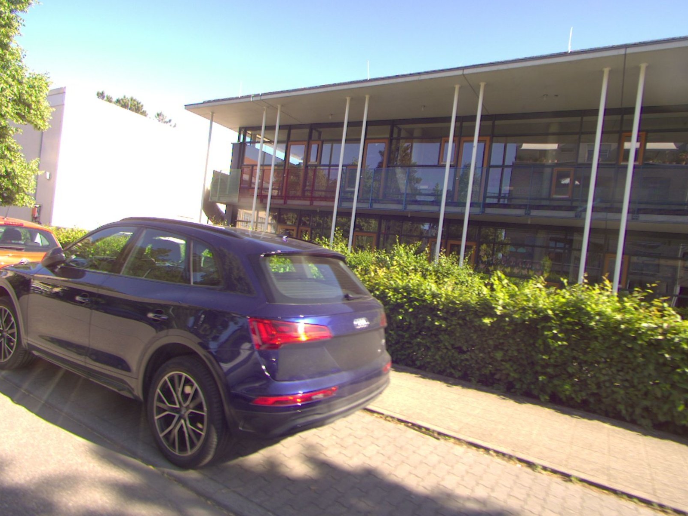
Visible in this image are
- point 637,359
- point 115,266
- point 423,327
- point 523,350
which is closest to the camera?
point 115,266

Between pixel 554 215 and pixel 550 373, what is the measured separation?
7.63 meters

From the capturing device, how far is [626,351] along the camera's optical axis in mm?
4786

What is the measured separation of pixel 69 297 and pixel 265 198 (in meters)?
13.9

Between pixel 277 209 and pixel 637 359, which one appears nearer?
pixel 637 359

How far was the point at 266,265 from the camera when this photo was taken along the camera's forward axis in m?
3.04

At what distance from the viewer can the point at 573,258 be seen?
533 inches

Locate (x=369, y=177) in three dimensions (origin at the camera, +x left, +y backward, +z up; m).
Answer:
(-0.87, -14.78, 2.69)

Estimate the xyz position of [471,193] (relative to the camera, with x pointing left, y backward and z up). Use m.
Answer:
(-3.69, -12.24, 1.78)

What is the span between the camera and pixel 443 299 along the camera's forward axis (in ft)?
19.9

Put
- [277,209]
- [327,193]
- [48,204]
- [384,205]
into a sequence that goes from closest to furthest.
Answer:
[384,205] < [327,193] < [277,209] < [48,204]

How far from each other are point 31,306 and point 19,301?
0.20 meters

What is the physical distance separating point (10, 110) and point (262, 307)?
37.8 feet

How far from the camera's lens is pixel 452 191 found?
13152 millimetres

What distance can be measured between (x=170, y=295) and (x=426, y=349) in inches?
156

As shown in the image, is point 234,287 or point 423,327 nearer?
point 234,287

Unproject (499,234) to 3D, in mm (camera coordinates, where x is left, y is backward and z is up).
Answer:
(-5825, -15867, 870)

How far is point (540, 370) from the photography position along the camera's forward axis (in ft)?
17.0

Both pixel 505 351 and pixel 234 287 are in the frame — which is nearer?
pixel 234 287

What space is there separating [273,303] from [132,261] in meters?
1.55

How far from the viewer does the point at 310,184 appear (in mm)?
16065

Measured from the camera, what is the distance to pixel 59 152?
73.9 feet

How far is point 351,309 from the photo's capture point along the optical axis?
3.14 m
